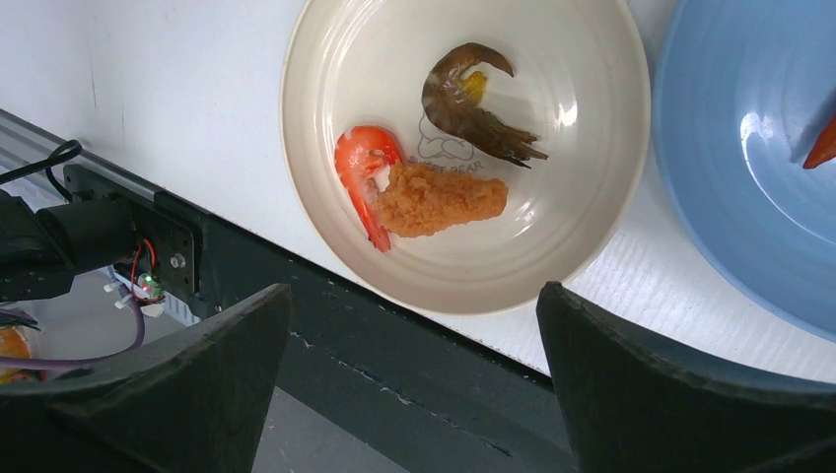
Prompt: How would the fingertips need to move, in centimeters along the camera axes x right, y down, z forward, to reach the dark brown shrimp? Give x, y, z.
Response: [1.8, -9.3, 7.1]

